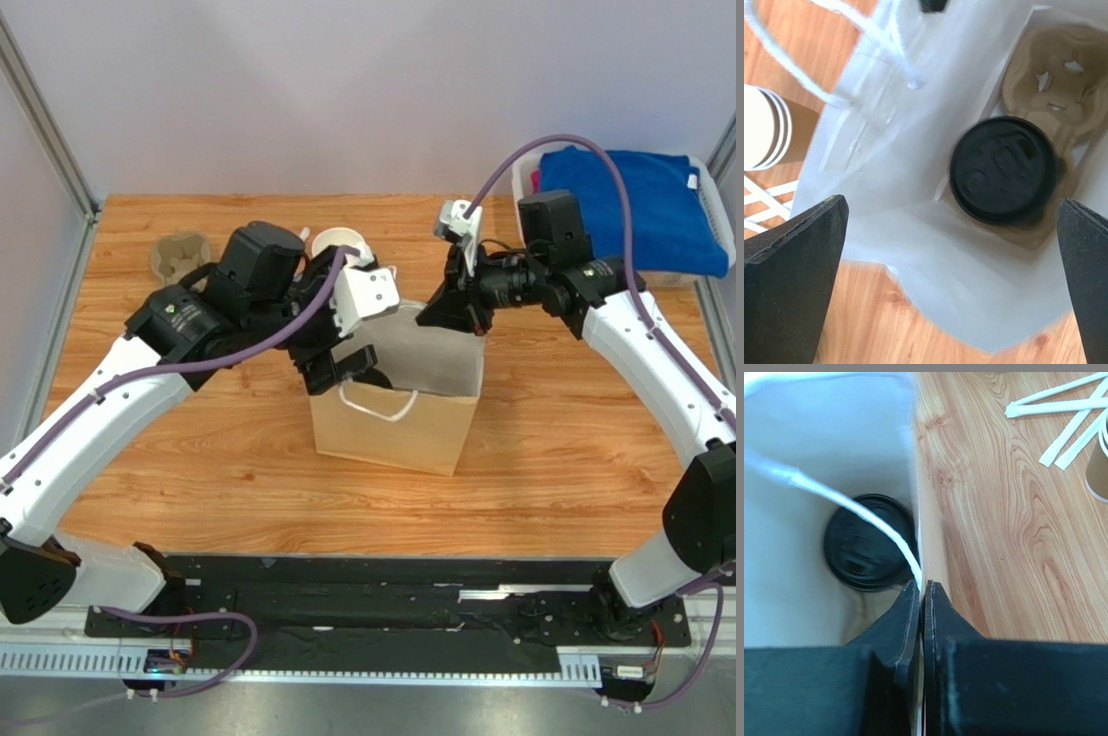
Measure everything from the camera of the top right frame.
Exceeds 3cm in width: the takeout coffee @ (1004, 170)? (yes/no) yes
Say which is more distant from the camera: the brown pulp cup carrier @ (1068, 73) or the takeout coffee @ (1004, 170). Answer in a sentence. Between the brown pulp cup carrier @ (1068, 73) and the takeout coffee @ (1004, 170), the object deeper in the scene is the brown pulp cup carrier.
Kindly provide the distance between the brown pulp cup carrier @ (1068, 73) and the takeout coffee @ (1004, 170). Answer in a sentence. A straight line from the brown pulp cup carrier @ (1068, 73) to the takeout coffee @ (1004, 170) would be 0.144m long.
